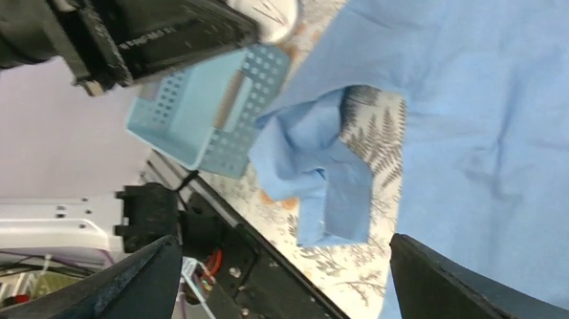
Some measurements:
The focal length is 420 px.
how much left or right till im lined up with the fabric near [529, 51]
Right by 21.2cm
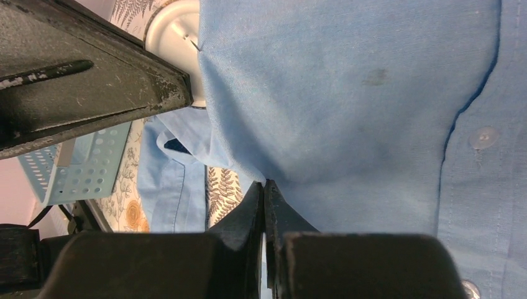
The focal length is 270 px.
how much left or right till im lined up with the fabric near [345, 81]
Right by 4.4cm
